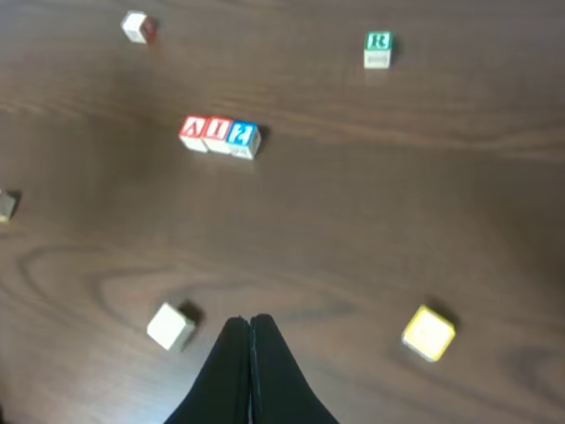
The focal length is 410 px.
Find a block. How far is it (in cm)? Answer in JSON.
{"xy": [429, 334], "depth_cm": 33.2}
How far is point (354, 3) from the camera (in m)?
0.54
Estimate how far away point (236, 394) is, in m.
0.06
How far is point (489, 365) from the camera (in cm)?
33.7
